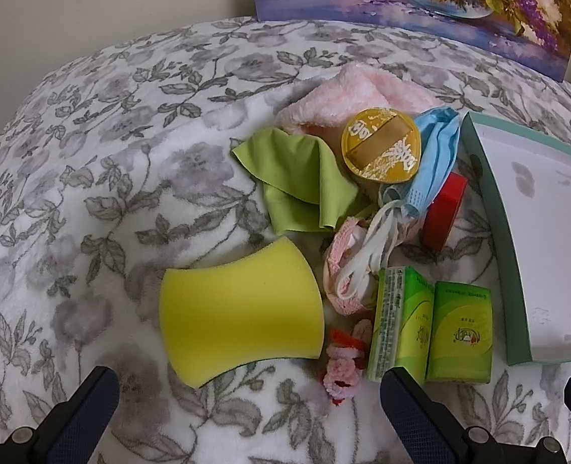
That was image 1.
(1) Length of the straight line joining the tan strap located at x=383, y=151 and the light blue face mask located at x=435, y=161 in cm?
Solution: I get 3.6 cm.
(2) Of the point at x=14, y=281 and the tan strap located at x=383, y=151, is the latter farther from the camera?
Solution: no
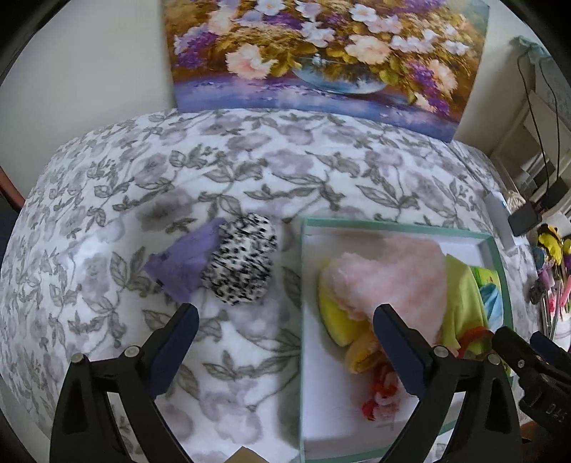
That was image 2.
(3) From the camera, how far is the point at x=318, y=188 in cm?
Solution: That's 26.1 cm.
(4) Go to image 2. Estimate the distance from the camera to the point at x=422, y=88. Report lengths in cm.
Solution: 27.0 cm from the camera.
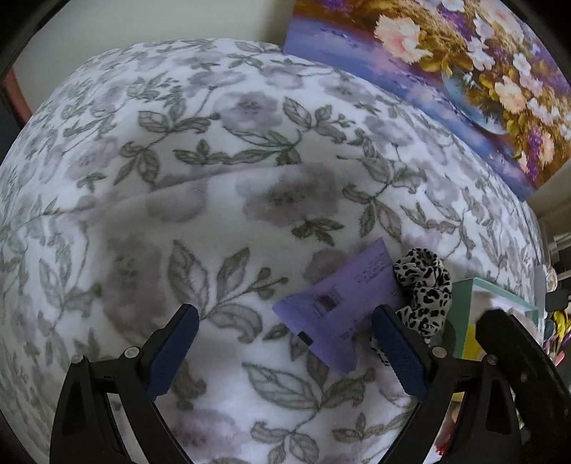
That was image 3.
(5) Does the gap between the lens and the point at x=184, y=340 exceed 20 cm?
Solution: no
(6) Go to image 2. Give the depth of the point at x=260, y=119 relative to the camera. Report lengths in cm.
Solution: Close to 32.9 cm.
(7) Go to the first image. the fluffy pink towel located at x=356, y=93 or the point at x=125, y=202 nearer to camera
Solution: The fluffy pink towel located at x=356, y=93 is nearer the lens.
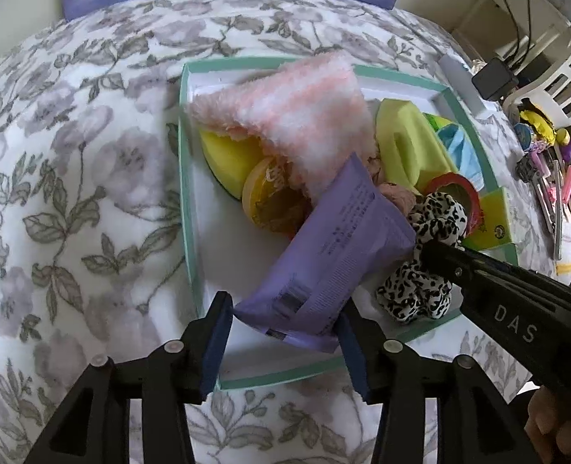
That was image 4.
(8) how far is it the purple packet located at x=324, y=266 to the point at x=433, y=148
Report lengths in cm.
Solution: 15.2 cm or so.
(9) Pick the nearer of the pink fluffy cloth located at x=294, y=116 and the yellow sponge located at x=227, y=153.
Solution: The closer one is the pink fluffy cloth.
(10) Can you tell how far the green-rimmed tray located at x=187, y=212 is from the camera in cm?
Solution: I'd estimate 14.3 cm.
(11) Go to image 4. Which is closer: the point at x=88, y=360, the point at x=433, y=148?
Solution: Should be the point at x=88, y=360.
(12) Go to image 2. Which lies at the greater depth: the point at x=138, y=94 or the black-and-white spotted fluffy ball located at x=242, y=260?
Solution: The point at x=138, y=94.
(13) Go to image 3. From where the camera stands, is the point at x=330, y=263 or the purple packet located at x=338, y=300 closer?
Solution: Going with the purple packet located at x=338, y=300.
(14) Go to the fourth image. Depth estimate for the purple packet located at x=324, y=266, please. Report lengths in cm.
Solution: Its depth is about 10.6 cm.
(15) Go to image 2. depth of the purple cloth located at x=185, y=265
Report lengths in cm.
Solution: Estimated at 18.3 cm.
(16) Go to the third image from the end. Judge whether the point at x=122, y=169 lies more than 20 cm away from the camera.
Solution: yes
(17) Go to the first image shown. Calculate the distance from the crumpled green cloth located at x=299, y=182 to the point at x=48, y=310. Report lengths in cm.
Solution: Just about 24.2 cm.
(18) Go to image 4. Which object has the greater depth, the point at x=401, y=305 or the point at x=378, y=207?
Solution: The more distant is the point at x=401, y=305.
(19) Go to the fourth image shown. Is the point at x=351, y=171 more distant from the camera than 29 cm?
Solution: no
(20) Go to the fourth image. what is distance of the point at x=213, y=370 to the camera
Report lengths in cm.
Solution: I'd estimate 7.7 cm.
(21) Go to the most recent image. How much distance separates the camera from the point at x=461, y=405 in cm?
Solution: Looks like 4.6 cm.
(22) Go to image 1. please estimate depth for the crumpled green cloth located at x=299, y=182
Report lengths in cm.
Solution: It's about 22.4 cm away.
